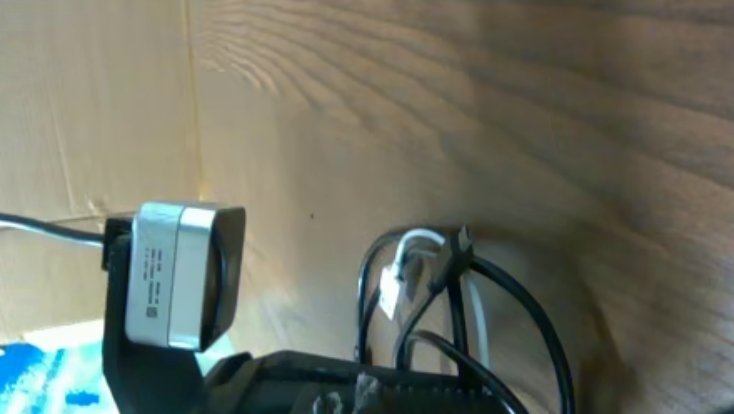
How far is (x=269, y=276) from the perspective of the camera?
0.55 meters

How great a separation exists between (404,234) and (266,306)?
368 mm

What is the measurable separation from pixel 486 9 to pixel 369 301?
0.540 ft

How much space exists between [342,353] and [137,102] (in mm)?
669

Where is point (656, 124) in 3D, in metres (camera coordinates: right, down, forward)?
(0.071, -0.020, 0.140)

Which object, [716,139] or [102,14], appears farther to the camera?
[102,14]

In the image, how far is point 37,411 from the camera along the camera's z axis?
957 mm

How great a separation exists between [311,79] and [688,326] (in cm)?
28.4

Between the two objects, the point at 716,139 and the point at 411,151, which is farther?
the point at 411,151

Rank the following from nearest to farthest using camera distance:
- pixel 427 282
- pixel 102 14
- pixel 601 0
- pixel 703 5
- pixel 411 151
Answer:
pixel 703 5 → pixel 601 0 → pixel 427 282 → pixel 411 151 → pixel 102 14

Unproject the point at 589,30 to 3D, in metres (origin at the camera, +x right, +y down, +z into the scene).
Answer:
(0.061, -0.048, 0.155)

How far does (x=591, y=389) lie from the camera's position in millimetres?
168

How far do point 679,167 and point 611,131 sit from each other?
0.073 feet

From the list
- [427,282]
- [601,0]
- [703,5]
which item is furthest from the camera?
[427,282]

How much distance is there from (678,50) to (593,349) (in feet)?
0.28

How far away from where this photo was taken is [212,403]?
16.5cm

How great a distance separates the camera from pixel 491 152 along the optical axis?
0.20 metres

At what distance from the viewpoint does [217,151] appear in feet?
2.49

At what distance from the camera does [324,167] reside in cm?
36.5

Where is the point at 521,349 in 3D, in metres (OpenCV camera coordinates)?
(0.056, 0.052, 0.197)

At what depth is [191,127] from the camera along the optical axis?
0.92m

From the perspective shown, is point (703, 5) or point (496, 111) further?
point (496, 111)

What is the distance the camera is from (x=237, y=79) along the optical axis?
1.881 feet
